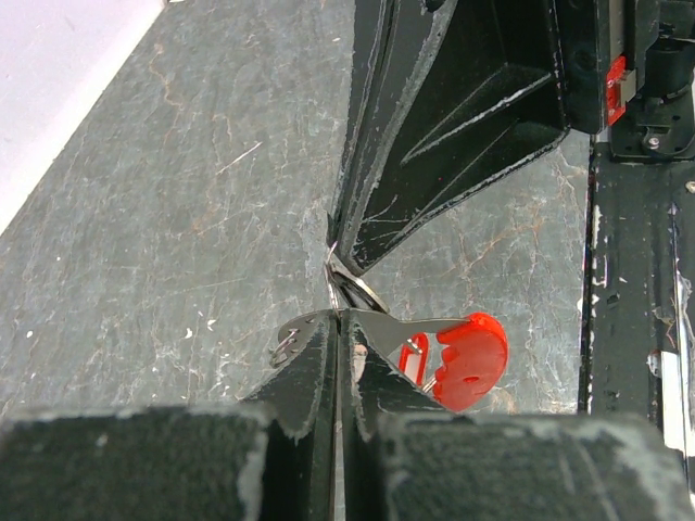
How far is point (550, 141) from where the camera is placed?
0.14 m

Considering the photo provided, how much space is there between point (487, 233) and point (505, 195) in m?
0.05

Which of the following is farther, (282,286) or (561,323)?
(282,286)

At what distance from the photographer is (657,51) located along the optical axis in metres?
0.41

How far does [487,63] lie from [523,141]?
29mm

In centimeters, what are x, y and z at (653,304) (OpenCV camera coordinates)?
(24.0, 3.5, 36.7)

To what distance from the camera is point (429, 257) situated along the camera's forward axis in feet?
1.44

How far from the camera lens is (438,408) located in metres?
0.08

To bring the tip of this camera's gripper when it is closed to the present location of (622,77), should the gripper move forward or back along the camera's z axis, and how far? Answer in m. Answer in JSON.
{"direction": "back", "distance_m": 0.020}

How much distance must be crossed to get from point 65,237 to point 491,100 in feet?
1.96

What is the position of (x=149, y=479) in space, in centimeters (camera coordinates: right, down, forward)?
(-1.3, 1.4, 3.1)

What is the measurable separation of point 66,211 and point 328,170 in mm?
357

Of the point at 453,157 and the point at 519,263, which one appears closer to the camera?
the point at 453,157

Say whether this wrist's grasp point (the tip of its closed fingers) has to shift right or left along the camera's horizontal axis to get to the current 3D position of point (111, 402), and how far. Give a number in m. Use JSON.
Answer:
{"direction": "left", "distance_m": 0.223}

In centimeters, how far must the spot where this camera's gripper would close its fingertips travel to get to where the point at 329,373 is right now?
5.4

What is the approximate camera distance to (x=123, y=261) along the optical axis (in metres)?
0.54

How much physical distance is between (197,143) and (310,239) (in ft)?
0.79

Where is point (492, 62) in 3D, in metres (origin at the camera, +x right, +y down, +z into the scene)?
(0.042, -0.057, 0.134)

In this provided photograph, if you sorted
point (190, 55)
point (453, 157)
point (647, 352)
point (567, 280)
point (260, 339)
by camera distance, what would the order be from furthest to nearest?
1. point (190, 55)
2. point (260, 339)
3. point (567, 280)
4. point (647, 352)
5. point (453, 157)

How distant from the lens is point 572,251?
0.41 metres

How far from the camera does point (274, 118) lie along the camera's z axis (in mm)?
600

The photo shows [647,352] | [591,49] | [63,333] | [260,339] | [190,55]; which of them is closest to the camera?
[591,49]

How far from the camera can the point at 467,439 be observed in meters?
0.03

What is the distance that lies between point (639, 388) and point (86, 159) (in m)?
0.70

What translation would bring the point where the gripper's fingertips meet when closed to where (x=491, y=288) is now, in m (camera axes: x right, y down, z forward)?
(0.127, 0.005, 0.259)

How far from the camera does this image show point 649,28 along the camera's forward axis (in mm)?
124
